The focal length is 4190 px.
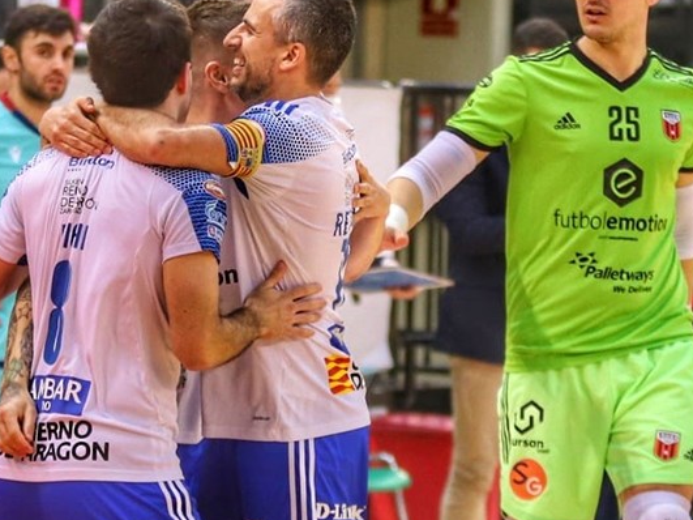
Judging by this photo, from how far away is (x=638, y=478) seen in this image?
11519 mm

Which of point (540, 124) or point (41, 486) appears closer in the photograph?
point (41, 486)

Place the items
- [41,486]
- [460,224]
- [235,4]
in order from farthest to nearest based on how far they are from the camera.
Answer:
[460,224] → [235,4] → [41,486]

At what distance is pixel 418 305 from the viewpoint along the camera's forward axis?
23319mm

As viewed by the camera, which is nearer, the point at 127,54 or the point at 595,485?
the point at 127,54

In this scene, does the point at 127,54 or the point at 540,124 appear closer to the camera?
the point at 127,54

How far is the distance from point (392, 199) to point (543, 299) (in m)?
0.71

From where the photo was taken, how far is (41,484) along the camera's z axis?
29.0 ft

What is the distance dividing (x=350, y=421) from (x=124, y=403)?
1.19 meters

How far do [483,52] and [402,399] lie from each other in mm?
13625

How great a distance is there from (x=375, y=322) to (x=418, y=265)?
4.23 metres

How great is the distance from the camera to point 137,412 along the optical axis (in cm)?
893

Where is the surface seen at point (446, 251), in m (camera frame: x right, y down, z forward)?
(0.48, -0.04, 20.18)

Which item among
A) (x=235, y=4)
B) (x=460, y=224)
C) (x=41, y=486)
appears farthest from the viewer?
(x=460, y=224)

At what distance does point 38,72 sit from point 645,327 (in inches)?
133

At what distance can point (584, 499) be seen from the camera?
11.8m

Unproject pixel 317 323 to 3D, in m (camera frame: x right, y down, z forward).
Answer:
(-0.07, 0.15, 9.94)

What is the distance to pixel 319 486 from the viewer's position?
32.0 feet

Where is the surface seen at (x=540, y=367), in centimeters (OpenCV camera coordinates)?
(56, 31, 1204)

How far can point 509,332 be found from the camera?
12.3m

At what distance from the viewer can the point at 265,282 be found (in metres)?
9.69

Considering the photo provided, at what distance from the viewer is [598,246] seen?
11.9 metres

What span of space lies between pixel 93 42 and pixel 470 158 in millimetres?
3044
